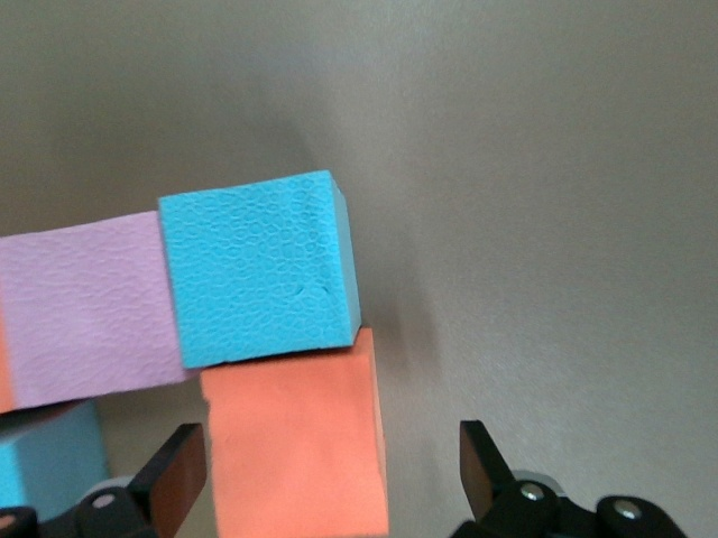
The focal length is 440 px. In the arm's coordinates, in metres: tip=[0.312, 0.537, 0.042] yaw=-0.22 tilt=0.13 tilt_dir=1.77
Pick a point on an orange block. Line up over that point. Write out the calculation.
Orange block: pixel (297, 437)
Going straight down, the gripper lands at: (333, 428)
Error right in the image ≈ -0.010 m
Error up in the image ≈ 0.004 m
Image right, in the arm's axes = (cos(yaw), sin(yaw)) = (cos(-0.22), sin(-0.22)) = (0.976, -0.218)
Image up, in the arm's axes = (-sin(yaw), cos(yaw)) = (0.218, 0.976)
Move = error right · image right + error up · image up = -0.010 · (0.976, -0.218) + 0.004 · (0.218, 0.976) = (-0.009, 0.006) m
Target = tip + move = (0.312, 0.537) + (-0.009, 0.006) = (0.303, 0.543) m
Length of the move = √((-0.009)² + 0.006²) = 0.011 m
Lined up before the move (within 0.02 m)? 0.011 < 0.02, so yes
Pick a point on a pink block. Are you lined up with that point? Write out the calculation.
Pink block: pixel (91, 331)
Going straight down, the gripper lands at: (333, 428)
Error right in the image ≈ -0.079 m
Error up in the image ≈ 0.041 m
Image right, in the arm's axes = (cos(yaw), sin(yaw)) = (cos(-0.22), sin(-0.22)) = (0.976, -0.218)
Image up, in the arm's axes = (-sin(yaw), cos(yaw)) = (0.218, 0.976)
Move = error right · image right + error up · image up = -0.079 · (0.976, -0.218) + 0.041 · (0.218, 0.976) = (-0.068, 0.057) m
Target = tip + move = (0.312, 0.537) + (-0.068, 0.057) = (0.244, 0.594) m
Length of the move = √((-0.068)² + 0.057²) = 0.089 m
Lined up (within 0.02 m)? 0.089 ≥ 0.02, so no
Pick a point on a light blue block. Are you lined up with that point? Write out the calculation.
Light blue block: pixel (260, 258)
Going straight down, the gripper lands at: (333, 428)
Error right in the image ≈ -0.020 m
Error up in the image ≈ 0.064 m
Image right, in the arm's axes = (cos(yaw), sin(yaw)) = (cos(-0.22), sin(-0.22)) = (0.976, -0.218)
Image up, in the arm's axes = (-sin(yaw), cos(yaw)) = (0.218, 0.976)
Move = error right · image right + error up · image up = -0.020 · (0.976, -0.218) + 0.064 · (0.218, 0.976) = (-0.006, 0.067) m
Target = tip + move = (0.312, 0.537) + (-0.006, 0.067) = (0.306, 0.604) m
Length of the move = √((-0.006)² + 0.067²) = 0.067 m
Lined up (within 0.02 m)? 0.067 ≥ 0.02, so no
